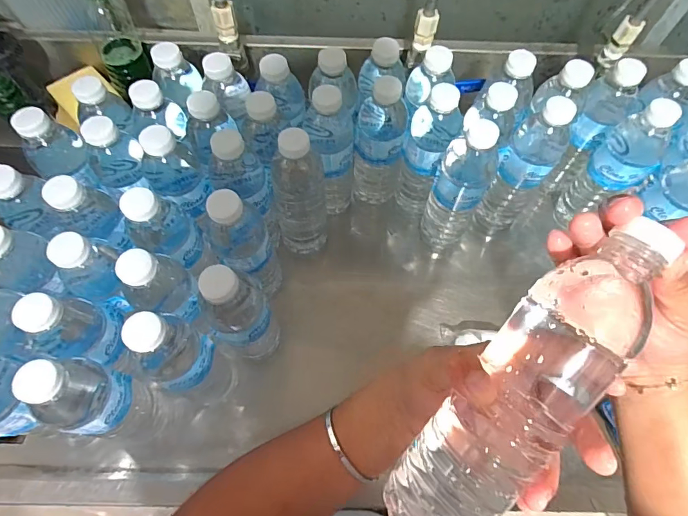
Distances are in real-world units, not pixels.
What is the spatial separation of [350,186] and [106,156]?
0.310m

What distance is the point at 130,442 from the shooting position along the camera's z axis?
46.6 cm

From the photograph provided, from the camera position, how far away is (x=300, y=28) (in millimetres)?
702

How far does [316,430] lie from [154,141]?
0.310m

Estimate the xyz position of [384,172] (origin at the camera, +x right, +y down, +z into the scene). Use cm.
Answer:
(5.5, -11.7, 57.0)

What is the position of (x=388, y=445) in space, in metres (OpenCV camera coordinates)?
(0.031, 0.131, 0.291)

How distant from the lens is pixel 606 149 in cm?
50.5

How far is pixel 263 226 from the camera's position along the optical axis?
0.442m

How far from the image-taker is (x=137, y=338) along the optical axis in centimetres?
33.1

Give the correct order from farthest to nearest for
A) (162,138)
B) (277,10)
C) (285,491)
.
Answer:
(277,10), (162,138), (285,491)

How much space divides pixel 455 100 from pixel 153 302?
37.0cm

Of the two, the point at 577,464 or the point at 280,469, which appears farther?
the point at 577,464

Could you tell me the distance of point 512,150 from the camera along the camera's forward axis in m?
0.492

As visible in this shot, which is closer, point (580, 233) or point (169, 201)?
point (580, 233)

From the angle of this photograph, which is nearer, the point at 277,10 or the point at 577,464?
the point at 577,464

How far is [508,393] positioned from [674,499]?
16.5 cm

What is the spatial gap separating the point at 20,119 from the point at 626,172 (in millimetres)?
666

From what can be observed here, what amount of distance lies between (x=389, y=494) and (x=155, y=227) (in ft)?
1.084

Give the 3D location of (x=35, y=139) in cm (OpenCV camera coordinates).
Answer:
(-31.8, -12.2, 42.8)

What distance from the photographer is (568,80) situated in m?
0.467

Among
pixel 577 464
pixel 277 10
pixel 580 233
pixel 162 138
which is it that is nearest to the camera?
pixel 580 233

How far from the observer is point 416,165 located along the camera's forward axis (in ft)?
1.696

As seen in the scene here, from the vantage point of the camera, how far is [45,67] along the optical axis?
0.651 metres
